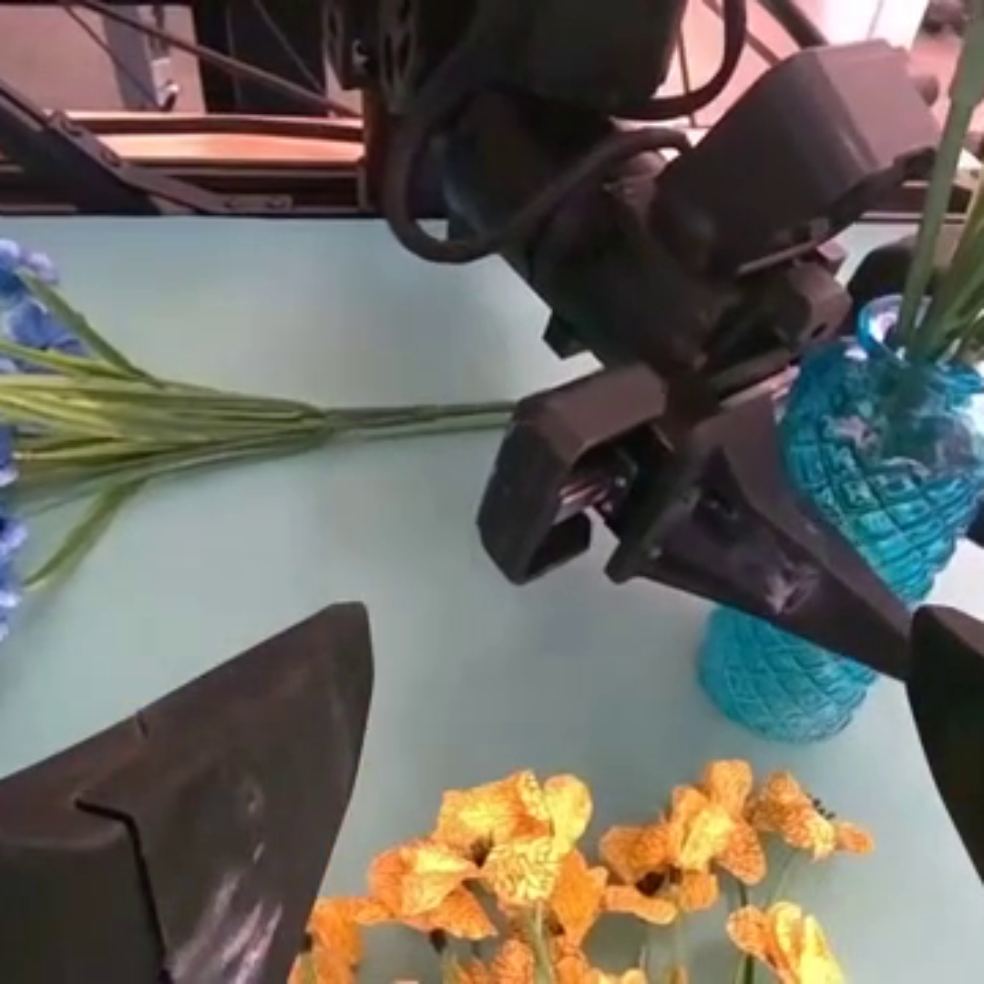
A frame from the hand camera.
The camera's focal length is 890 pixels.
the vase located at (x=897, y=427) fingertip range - 10 cm
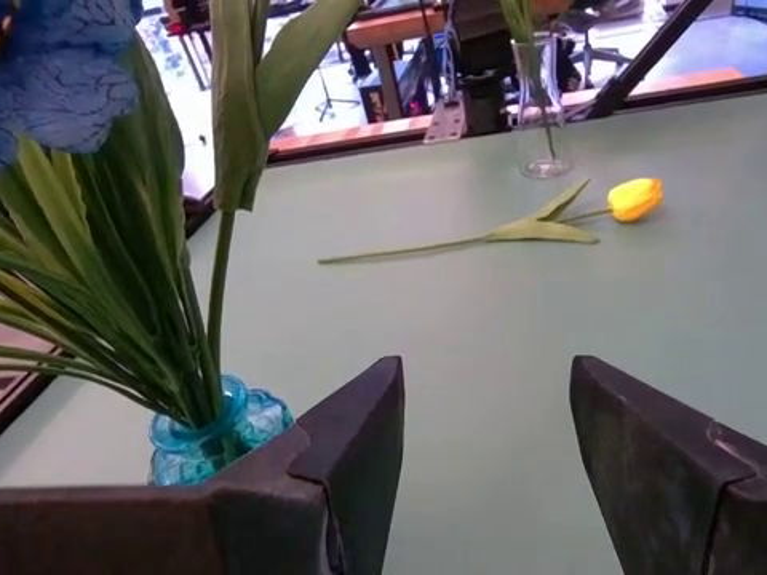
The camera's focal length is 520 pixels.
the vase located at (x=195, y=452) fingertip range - 13 cm
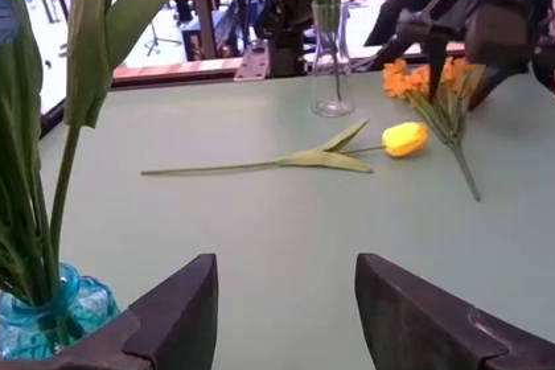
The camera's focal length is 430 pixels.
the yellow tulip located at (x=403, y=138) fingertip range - 40 cm
